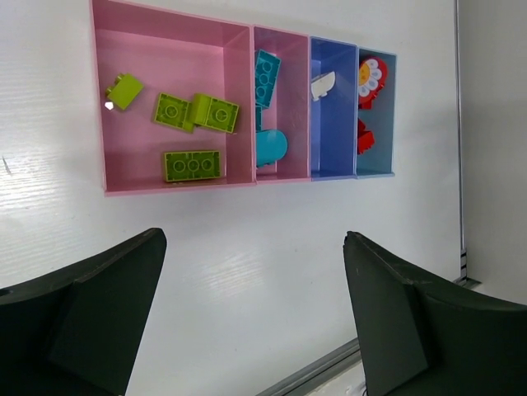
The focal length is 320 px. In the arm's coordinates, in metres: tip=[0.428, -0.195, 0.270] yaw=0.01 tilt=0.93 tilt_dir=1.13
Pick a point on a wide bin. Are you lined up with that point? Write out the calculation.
Wide bin: pixel (139, 178)
Going straight down, the gripper lands at: (147, 201)
Offset right in the picture ≈ -0.009 m
Offset up in the picture ≈ 0.025 m
Picture right, in the arm's axes = (cos(yaw), sin(yaw)) = (cos(0.01), sin(0.01)) = (1.000, 0.010)
Picture up, in the arm's axes = (-sin(yaw), cos(yaw)) = (-0.010, 1.000)
Move = offset right × picture right + offset up × picture up = -0.009 × (1.000, 0.010) + 0.025 × (-0.010, 1.000) = (-0.009, 0.025) m
New position = tip + move = (0.428, -0.195) + (-0.009, 0.025) = (0.419, -0.170) m
Distance to move = √((-0.009)² + 0.025²) = 0.027 m
Lined up (within 0.02 m)? 0.027 ≥ 0.02, so no
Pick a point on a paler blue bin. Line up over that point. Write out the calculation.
Paler blue bin: pixel (377, 164)
Going straight down, the gripper lands at: (147, 201)
Offset right in the picture ≈ 0.317 m
Offset up in the picture ≈ 0.047 m
Picture right, in the arm's axes = (cos(yaw), sin(yaw)) = (cos(0.01), sin(0.01)) = (1.000, 0.010)
Picture up, in the arm's axes = (-sin(yaw), cos(yaw)) = (-0.010, 1.000)
Move = offset right × picture right + offset up × picture up = 0.317 × (1.000, 0.010) + 0.047 × (-0.010, 1.000) = (0.317, 0.050) m
New position = tip + move = (0.428, -0.195) + (0.317, 0.050) = (0.745, -0.145) m
Distance to move = √(0.317² + 0.050²) = 0.321 m
Lined up before moving (within 0.02 m)? 0.321 ≥ 0.02, so no
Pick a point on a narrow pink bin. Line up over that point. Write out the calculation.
Narrow pink bin: pixel (295, 107)
Going straight down, the gripper lands at: (147, 201)
Offset right in the picture ≈ 0.166 m
Offset up in the picture ≈ 0.112 m
Picture right, in the arm's axes = (cos(yaw), sin(yaw)) = (cos(0.01), sin(0.01)) = (1.000, 0.010)
Picture up, in the arm's axes = (-sin(yaw), cos(yaw)) = (-0.010, 1.000)
Move = offset right × picture right + offset up × picture up = 0.166 × (1.000, 0.010) + 0.112 × (-0.010, 1.000) = (0.165, 0.114) m
New position = tip + move = (0.428, -0.195) + (0.165, 0.114) = (0.593, -0.081) m
Distance to move = √(0.165² + 0.114²) = 0.201 m
Lined up before moving (within 0.02 m)? 0.201 ≥ 0.02, so no
